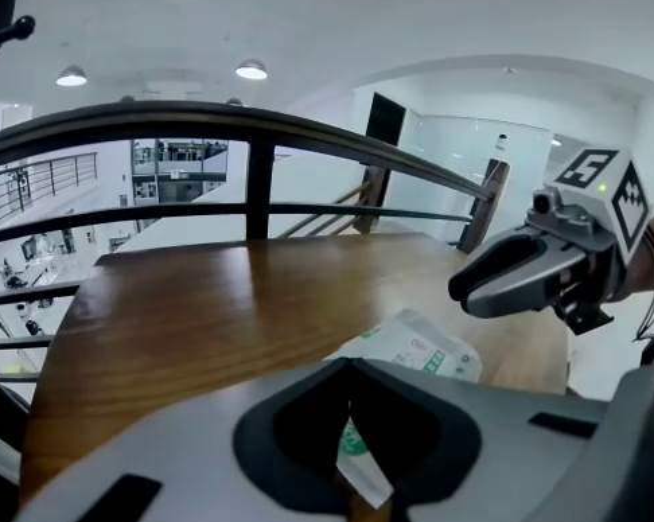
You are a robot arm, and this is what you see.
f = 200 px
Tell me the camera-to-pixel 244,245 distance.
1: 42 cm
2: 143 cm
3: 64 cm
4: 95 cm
1

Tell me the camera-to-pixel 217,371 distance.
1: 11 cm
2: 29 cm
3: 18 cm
3

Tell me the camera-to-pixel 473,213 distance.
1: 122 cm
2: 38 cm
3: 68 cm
1

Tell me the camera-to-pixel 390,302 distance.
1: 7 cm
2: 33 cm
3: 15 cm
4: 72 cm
2

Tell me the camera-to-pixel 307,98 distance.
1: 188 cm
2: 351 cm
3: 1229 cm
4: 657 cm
2

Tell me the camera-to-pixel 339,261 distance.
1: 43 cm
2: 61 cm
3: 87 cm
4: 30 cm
1

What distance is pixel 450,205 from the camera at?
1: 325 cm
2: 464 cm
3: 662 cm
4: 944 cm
1

